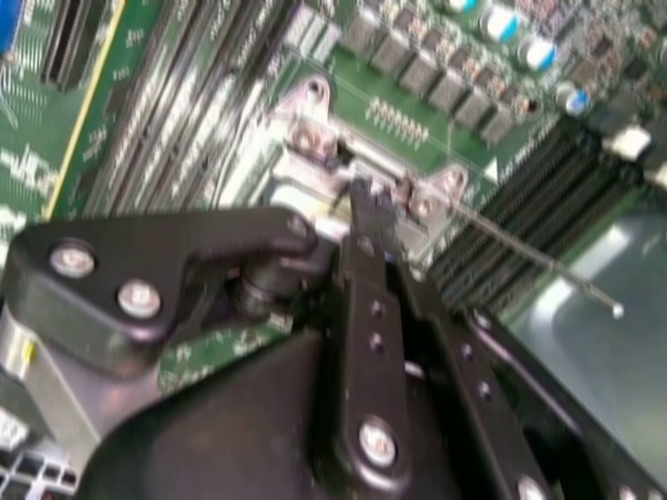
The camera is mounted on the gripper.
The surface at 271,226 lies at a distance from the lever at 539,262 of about 11.7 centimeters.
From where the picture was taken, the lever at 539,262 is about 17.9 centimeters away.
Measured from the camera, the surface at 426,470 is 7.1 centimeters away.
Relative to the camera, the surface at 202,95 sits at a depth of 14.2 centimeters.
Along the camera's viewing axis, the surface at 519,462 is 7.1 centimeters out.
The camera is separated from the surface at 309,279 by 11.2 centimeters.
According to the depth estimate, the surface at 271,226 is 10.8 centimeters from the camera.
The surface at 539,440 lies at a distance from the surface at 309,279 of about 6.1 centimeters.
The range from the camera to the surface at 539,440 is 9.9 centimeters.
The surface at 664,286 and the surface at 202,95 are 15.8 centimeters apart.
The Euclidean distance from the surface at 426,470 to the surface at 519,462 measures 1.4 centimeters.
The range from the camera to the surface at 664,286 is 15.1 centimeters.
